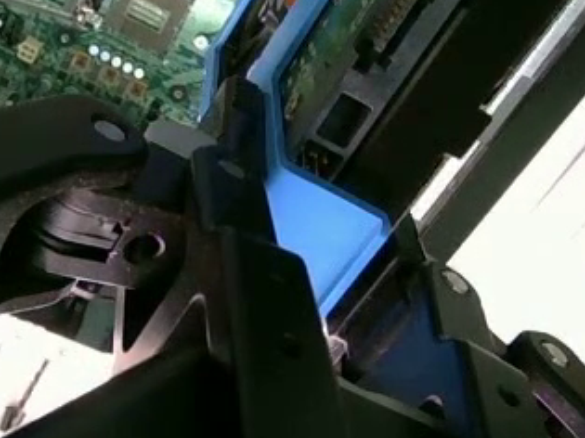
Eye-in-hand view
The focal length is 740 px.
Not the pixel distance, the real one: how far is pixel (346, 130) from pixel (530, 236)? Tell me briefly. distance from pixel (346, 130) to pixel (530, 236) is roughly 43.2 cm
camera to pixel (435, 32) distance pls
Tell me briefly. In camera coordinates, pixel (435, 32) has a depth of 12.7 cm.
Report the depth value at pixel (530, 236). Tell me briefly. The camera depth at pixel (530, 236) is 53.8 cm.
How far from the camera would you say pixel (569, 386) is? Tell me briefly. Pixel (569, 386) is at a depth of 11.8 cm.
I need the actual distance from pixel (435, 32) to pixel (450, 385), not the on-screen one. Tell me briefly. From pixel (435, 32) to pixel (450, 385) it is 6.0 cm.
